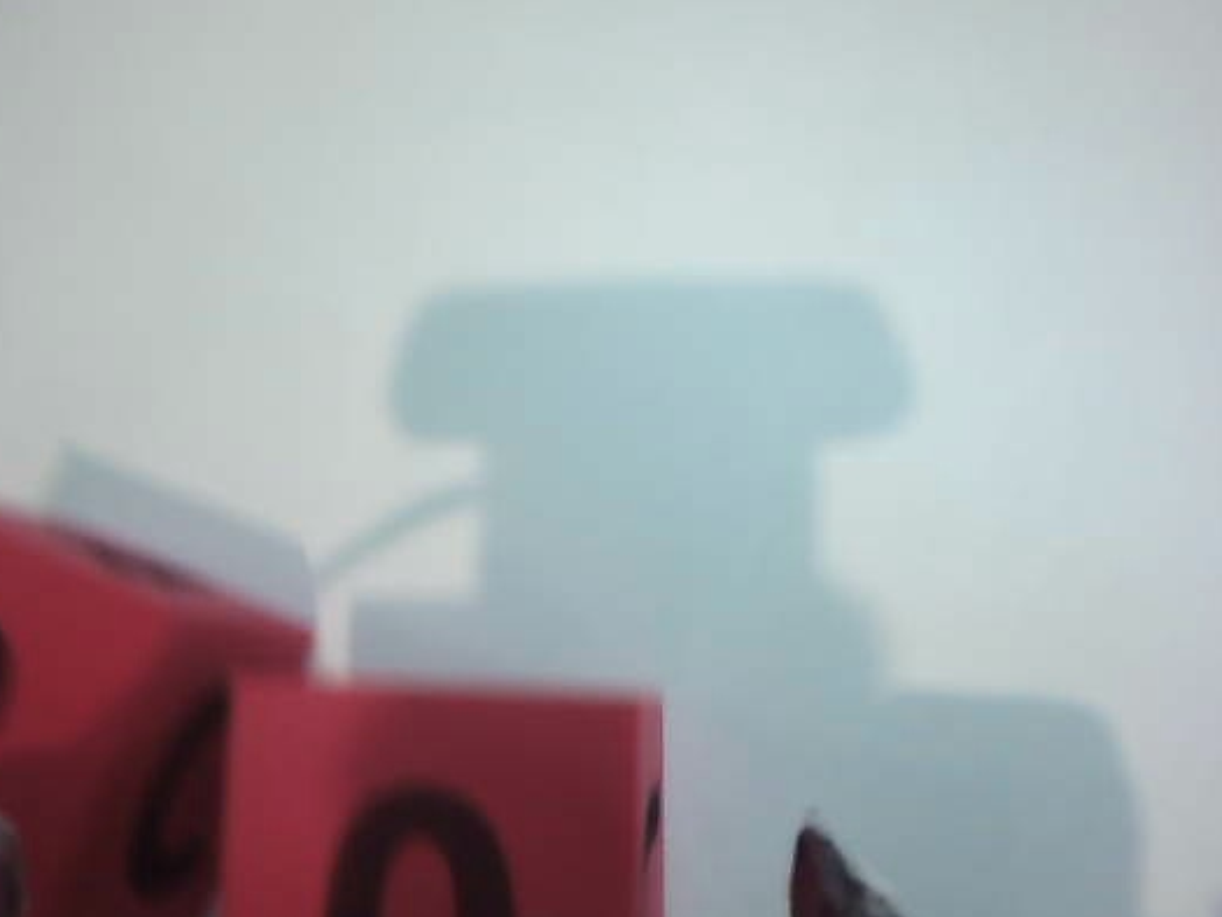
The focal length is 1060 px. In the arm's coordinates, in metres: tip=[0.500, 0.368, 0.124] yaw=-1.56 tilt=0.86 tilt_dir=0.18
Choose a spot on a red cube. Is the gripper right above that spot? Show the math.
Red cube: pixel (432, 845)
Spot straight below the gripper: (471, 834)
Error right in the image ~ -0.005 m
Error up in the image ~ -0.002 m
Image right, in the arm's axes = (cos(yaw), sin(yaw)) = (cos(-1.56), sin(-1.56)) = (0.011, -1.000)
Image up, in the arm's axes = (-sin(yaw), cos(yaw)) = (1.000, 0.011)
Move = error right * image right + error up * image up = -0.005 * (0.011, -1.000) + (-0.002) * (1.000, 0.011) = (-0.002, 0.005) m
Target = tip + move = (0.500, 0.368) + (-0.002, 0.005) = (0.498, 0.373) m
Distance to move = sqrt((-0.002)**2 + 0.005**2) = 0.005 m
Lined up (within 0.02 m)? 0.005 < 0.02, so yes
